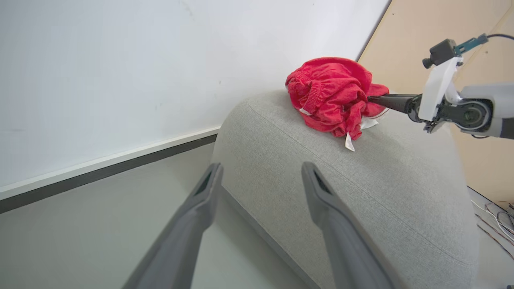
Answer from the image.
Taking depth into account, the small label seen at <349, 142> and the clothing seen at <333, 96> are 0.09 m apart.
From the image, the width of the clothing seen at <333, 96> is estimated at 0.17 m.
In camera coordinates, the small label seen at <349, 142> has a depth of 0.37 m.
